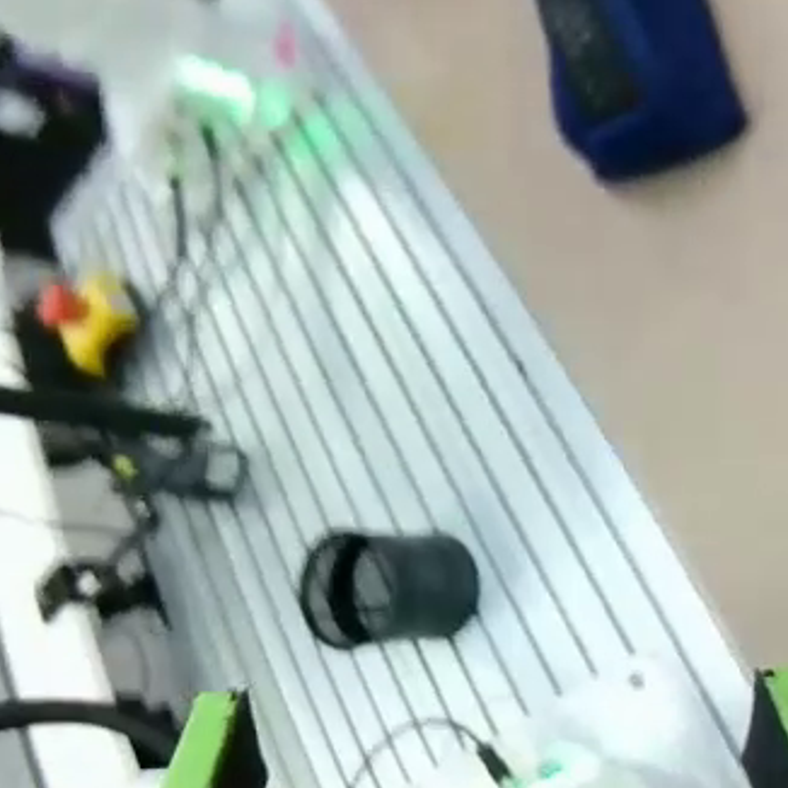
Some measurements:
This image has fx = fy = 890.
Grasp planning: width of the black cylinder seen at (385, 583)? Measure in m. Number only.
0.069
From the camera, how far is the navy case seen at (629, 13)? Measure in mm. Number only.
337
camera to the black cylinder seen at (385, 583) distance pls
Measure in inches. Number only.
22.3
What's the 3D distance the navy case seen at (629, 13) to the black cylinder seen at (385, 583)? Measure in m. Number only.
0.370
